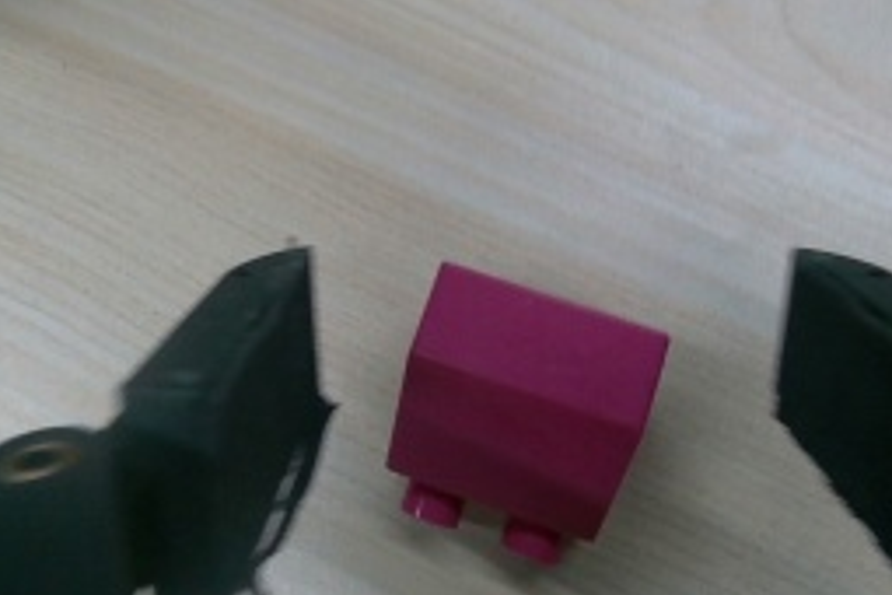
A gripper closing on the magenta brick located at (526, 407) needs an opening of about 3.3cm.
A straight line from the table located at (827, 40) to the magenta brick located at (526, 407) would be 9.6cm long.
